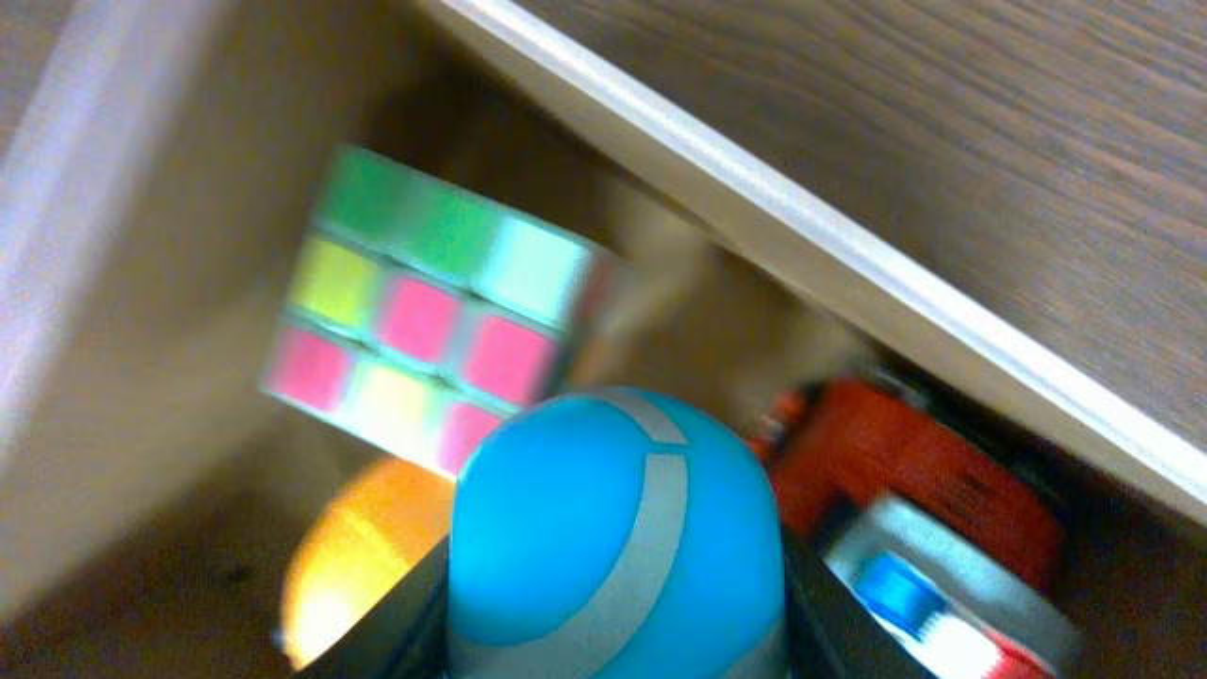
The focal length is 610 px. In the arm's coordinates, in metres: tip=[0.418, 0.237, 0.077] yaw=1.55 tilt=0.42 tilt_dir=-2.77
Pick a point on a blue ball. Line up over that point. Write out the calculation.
Blue ball: pixel (617, 559)
Where the gripper would land: (596, 562)
Error right in the image ~ 0.007 m
Error up in the image ~ 0.010 m
Image right, in the arm's axes = (cos(yaw), sin(yaw)) = (cos(1.55), sin(1.55)) = (0.021, 1.000)
Image up, in the arm's axes = (-sin(yaw), cos(yaw)) = (-1.000, 0.021)
Move = error right * image right + error up * image up = 0.007 * (0.021, 1.000) + 0.010 * (-1.000, 0.021) = (-0.010, 0.007) m
Target = tip + move = (0.418, 0.237) + (-0.010, 0.007) = (0.408, 0.244) m
Distance to move = sqrt((-0.010)**2 + 0.007**2) = 0.012 m
Lined up already (within 0.02 m)? 0.012 < 0.02, so yes
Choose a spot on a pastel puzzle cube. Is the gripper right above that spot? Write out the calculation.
Pastel puzzle cube: pixel (446, 293)
Where the gripper would land: (596, 562)
Error right in the image ~ -0.037 m
Error up in the image ~ 0.042 m
Image right, in the arm's axes = (cos(yaw), sin(yaw)) = (cos(1.55), sin(1.55)) = (0.021, 1.000)
Image up, in the arm's axes = (-sin(yaw), cos(yaw)) = (-1.000, 0.021)
Move = error right * image right + error up * image up = -0.037 * (0.021, 1.000) + 0.042 * (-1.000, 0.021) = (-0.043, -0.036) m
Target = tip + move = (0.418, 0.237) + (-0.043, -0.036) = (0.375, 0.201) m
Distance to move = sqrt((-0.043)**2 + (-0.036)**2) = 0.056 m
Lined up (within 0.02 m)? 0.056 >= 0.02, so no
